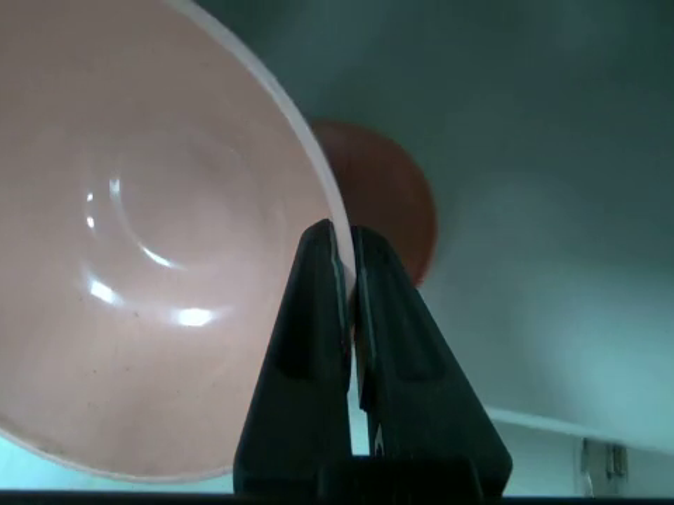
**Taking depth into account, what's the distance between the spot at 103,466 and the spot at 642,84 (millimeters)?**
About 378 millimeters apart.

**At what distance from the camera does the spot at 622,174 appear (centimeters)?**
Maybe 28.1 centimeters.

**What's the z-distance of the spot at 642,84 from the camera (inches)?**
12.5 inches.

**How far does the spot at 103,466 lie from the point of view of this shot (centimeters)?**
It's roughly 15.0 centimeters from the lens.

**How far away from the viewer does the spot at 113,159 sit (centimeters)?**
17.1 centimeters, roughly.

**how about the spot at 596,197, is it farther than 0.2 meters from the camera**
yes

